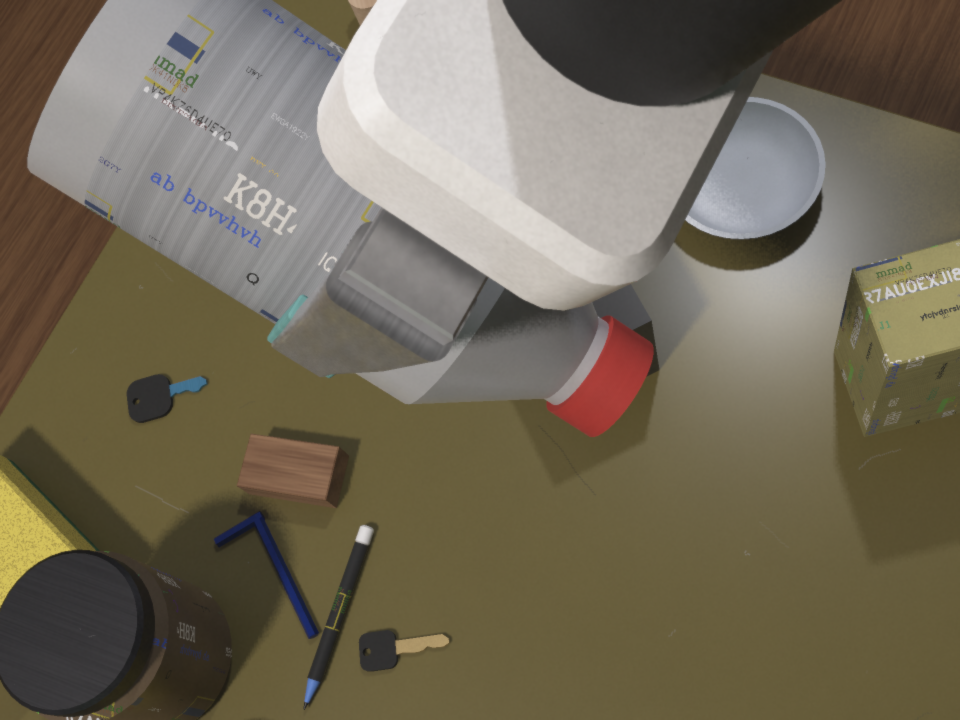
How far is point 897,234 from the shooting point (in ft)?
1.990

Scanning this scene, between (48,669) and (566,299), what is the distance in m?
0.415

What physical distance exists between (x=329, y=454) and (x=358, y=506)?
3.1 centimetres

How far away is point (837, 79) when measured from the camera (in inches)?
52.37

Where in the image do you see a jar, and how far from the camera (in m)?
(111,641), 0.507 m

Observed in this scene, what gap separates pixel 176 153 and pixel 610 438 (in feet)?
1.213

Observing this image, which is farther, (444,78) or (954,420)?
(954,420)

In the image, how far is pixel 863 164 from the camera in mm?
624

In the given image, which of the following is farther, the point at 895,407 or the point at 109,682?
the point at 895,407

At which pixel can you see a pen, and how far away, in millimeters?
(338, 611), 587 millimeters

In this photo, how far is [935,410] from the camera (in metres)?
0.556

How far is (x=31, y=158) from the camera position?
0.274m

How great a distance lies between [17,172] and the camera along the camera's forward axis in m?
1.507

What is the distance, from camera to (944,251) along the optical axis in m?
0.495

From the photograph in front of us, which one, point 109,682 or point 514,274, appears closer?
point 514,274

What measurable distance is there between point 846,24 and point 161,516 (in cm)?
103.6

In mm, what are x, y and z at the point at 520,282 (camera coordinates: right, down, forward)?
(6, -11, 170)

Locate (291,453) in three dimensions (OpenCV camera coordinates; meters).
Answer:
(-0.096, 0.048, 0.609)

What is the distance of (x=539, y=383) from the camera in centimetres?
30.1
